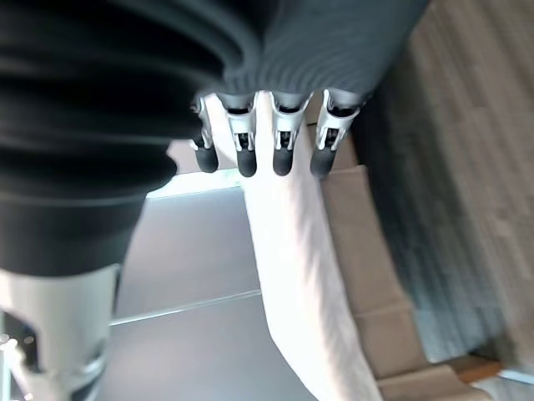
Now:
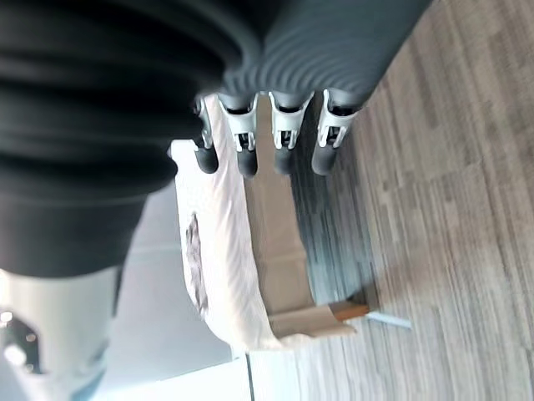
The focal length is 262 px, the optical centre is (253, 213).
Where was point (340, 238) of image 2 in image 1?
[448, 278]
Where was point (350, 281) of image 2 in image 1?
[469, 330]
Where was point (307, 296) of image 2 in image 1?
[419, 355]
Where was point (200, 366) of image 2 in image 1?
out of view
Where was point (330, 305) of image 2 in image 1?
[448, 362]
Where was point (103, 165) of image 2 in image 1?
on the gripper
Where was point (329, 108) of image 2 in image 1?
on the gripper
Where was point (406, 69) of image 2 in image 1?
[501, 82]
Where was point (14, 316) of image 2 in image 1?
on the gripper
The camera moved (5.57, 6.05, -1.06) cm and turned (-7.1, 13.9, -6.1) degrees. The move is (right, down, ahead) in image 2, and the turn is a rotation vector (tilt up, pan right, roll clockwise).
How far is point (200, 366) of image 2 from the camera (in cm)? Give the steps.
Match in image 1: out of view, so can't triangulate
Depth by eye ≈ 235.4 cm
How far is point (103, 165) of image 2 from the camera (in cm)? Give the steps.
Match in image 1: it moves with the camera, so can't triangulate
Depth by eye ≈ 6.3 cm
